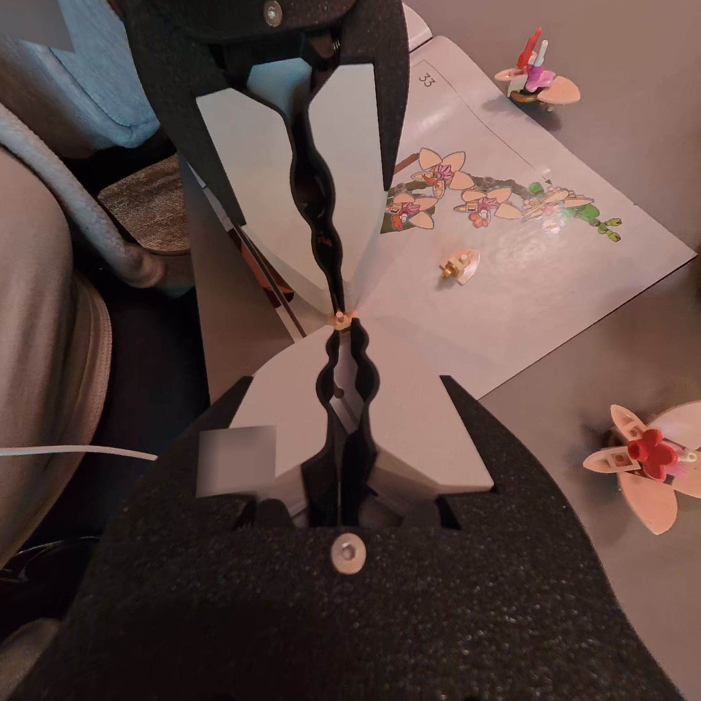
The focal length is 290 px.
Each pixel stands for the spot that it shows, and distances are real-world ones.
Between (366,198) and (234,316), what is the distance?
0.095m

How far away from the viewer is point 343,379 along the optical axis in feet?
0.480

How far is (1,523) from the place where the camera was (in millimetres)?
150

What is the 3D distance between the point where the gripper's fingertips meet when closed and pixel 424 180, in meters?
0.099

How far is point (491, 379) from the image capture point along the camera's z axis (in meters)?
0.135

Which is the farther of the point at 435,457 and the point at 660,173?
the point at 660,173

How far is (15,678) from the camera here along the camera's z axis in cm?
17.2

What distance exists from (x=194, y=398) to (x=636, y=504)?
27.7 centimetres

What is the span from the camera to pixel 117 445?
0.682 ft

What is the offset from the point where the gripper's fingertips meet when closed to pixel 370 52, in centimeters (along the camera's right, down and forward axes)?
(0.8, -9.5, -3.9)

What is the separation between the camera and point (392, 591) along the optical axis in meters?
0.045

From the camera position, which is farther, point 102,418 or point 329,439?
point 102,418

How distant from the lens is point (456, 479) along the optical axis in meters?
0.065

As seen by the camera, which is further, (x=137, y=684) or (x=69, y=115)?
(x=69, y=115)

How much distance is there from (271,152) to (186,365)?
203 mm

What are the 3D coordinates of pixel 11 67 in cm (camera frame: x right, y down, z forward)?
(-19.0, -15.9, 16.5)

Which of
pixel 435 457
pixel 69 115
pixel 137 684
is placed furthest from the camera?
pixel 69 115

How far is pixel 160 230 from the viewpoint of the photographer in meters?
1.148

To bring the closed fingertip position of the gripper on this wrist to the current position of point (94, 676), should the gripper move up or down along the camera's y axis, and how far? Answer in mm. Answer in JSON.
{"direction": "down", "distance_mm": 52}

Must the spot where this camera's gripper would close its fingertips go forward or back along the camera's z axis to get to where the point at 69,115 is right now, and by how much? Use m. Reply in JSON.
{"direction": "forward", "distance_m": 0.045}

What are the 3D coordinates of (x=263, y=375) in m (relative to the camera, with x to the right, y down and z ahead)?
(-0.028, 0.008, 0.094)

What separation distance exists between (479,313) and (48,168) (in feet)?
0.804

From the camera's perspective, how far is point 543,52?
0.484ft

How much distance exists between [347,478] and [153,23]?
175 mm

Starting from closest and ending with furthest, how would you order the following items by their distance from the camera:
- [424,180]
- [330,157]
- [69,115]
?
[330,157] → [424,180] → [69,115]

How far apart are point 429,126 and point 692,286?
0.153m

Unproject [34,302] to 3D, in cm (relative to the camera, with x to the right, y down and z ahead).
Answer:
(-16.0, -2.4, 14.9)
